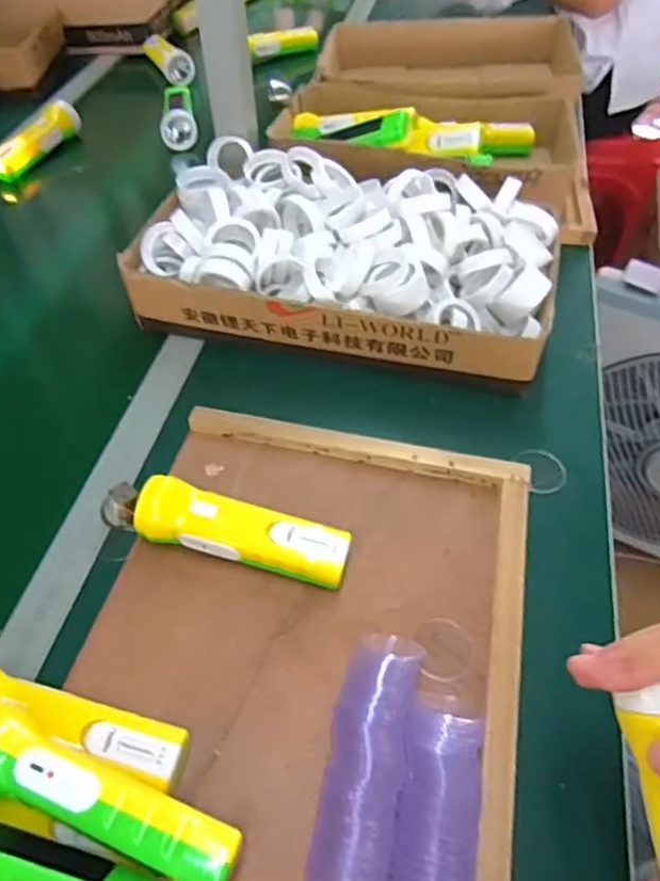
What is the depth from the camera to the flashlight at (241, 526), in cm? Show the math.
Edge pixels: (136, 500), (348, 556)
Physical size across the view ≈ 17.0 cm
Size in pixels = sqrt((348 - 136)^2 + (556 - 500)^2) = 219 px
Focal length ≈ 620 px
Depth = focal length * physical size / size in pixels = 620 * 17.0 / 219 = 48.1 cm
